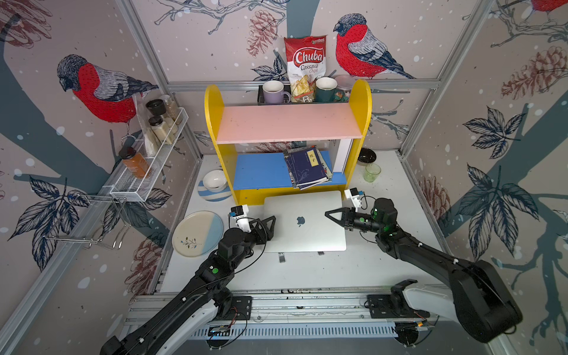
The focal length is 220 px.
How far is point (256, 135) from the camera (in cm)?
72.8
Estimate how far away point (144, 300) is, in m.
0.786
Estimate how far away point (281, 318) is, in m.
0.734
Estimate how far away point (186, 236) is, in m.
0.910
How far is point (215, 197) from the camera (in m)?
1.038
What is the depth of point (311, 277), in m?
0.815
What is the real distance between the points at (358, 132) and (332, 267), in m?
0.523
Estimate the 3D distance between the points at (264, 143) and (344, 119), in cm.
57.2
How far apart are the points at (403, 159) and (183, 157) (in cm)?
123.7
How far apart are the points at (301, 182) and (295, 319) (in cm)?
48.8
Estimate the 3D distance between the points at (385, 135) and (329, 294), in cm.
88.8
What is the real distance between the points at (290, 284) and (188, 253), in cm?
42.8
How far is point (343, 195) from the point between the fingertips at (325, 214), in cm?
9.6
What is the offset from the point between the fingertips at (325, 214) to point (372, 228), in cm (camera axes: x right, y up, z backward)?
14.2, -3.1, 7.2
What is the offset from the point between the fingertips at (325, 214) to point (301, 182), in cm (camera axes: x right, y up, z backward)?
-8.3, 11.0, -12.2
